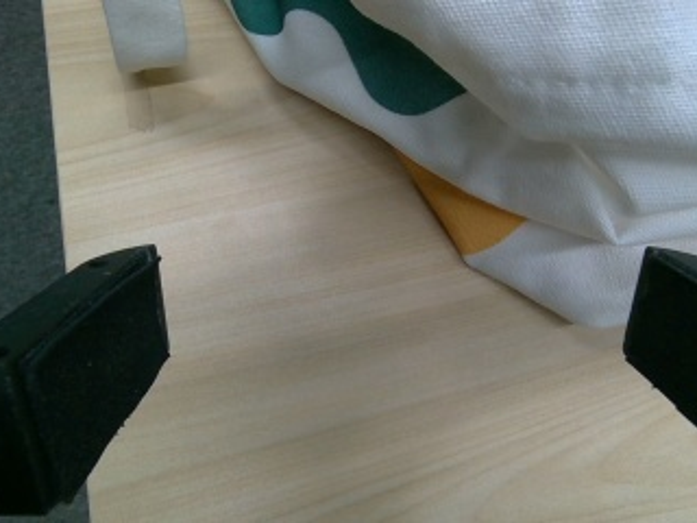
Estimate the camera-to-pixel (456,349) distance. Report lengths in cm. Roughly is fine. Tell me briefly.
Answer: Depth: 16 centimetres.
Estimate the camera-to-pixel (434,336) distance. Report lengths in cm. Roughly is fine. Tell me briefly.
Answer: Depth: 16 centimetres.
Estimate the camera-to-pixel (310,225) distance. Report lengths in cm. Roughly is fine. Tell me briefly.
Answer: Depth: 17 centimetres.
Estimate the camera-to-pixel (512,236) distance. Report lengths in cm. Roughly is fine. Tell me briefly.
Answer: Depth: 15 centimetres.
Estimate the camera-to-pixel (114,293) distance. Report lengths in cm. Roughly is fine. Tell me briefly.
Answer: Depth: 8 centimetres.
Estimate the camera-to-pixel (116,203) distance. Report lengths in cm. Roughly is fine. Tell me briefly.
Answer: Depth: 17 centimetres.
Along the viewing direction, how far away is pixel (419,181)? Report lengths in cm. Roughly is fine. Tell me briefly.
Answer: Approximately 17 centimetres.
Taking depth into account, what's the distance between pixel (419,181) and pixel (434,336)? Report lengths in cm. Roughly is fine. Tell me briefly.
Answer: That's roughly 5 centimetres.
